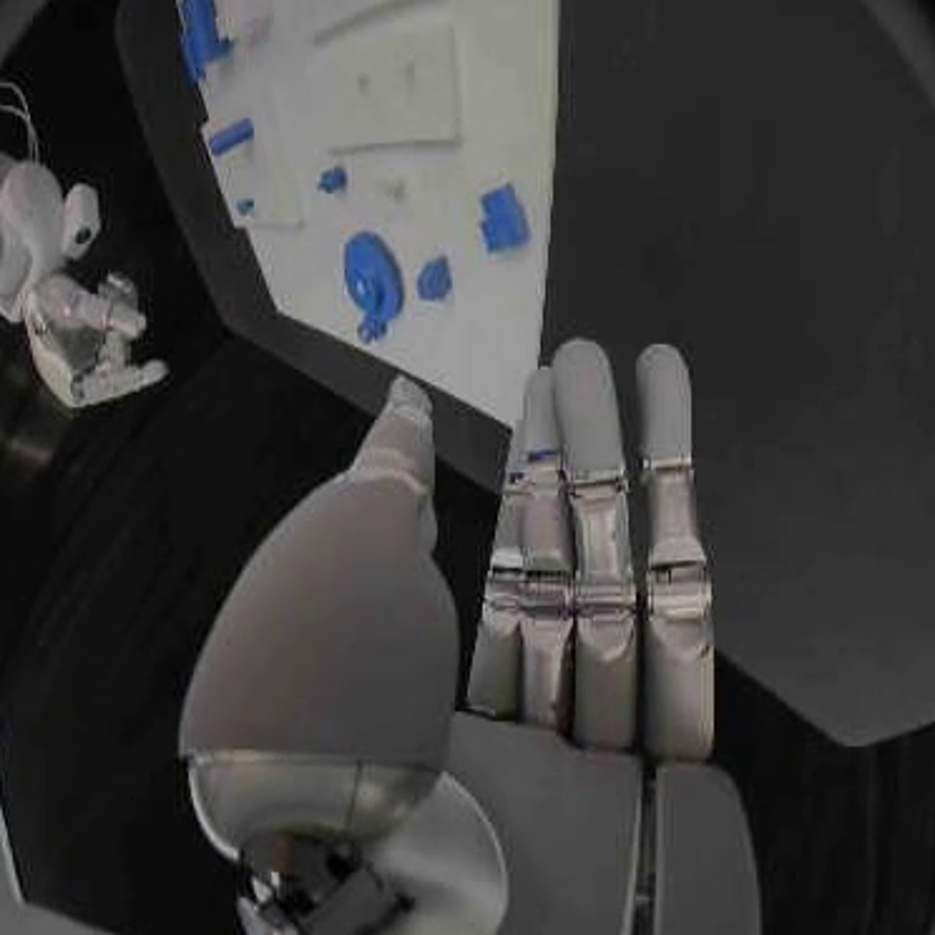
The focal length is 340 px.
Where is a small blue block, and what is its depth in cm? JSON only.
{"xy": [503, 224], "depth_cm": 15.0}
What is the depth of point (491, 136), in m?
0.13
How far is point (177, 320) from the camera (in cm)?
91.3
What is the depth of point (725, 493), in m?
0.19
